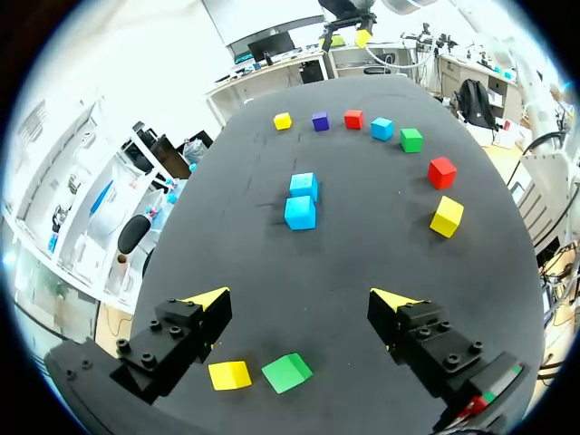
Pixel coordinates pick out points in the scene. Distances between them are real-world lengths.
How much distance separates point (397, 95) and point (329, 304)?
0.55m

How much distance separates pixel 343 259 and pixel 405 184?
0.14 m

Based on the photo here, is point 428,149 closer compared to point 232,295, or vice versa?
point 232,295

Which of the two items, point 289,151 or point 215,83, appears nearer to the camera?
point 289,151

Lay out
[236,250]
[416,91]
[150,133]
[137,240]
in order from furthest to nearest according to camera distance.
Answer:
[150,133], [137,240], [416,91], [236,250]

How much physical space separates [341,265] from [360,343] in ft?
0.29

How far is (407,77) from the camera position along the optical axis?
1.574 ft

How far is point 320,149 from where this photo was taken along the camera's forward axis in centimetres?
32.7

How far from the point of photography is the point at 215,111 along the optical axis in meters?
2.38

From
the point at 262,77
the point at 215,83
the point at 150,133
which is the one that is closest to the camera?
the point at 150,133

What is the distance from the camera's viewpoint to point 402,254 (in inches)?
7.19

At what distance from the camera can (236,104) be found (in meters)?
2.81

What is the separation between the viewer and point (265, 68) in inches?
70.47

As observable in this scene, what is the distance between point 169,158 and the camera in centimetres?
145.6

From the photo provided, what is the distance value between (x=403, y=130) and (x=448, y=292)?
0.25 meters

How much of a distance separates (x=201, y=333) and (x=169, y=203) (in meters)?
1.35

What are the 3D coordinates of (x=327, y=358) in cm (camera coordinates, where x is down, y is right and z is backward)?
(13.0, 2.7, -14.7)

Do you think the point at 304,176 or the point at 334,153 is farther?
the point at 334,153

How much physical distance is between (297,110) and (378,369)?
570mm

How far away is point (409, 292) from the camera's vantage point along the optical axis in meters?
0.16

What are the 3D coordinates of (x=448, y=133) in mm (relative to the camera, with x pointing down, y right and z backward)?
(-176, 298, -264)

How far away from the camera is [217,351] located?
0.18 metres

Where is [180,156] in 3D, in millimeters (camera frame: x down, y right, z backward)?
(-670, -1210, -1602)
